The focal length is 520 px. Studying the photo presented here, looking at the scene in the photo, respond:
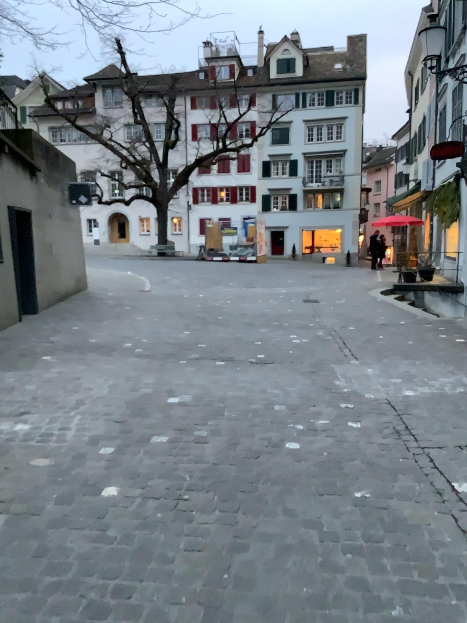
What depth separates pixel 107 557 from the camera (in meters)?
2.15

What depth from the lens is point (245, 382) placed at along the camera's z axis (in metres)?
4.85

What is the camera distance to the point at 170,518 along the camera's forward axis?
2.46 m

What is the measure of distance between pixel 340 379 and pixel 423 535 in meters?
2.65

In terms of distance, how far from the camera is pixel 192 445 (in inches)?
132

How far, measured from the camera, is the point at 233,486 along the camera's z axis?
2797 millimetres

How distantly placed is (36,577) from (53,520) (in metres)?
0.40

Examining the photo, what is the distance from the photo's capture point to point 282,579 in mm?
2035

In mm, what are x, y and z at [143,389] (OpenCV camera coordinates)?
(-782, 744, 4562)

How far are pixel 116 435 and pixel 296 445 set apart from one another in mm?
1200

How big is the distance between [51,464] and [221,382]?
207 centimetres

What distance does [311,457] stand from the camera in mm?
3207

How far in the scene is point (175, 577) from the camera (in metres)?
2.04

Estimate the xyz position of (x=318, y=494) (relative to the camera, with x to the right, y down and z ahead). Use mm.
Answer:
(453, 996, 2732)

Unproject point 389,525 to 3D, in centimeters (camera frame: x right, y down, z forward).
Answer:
(74, 104, 244)

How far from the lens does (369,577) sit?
2.06 meters

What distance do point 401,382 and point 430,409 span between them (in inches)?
29.8
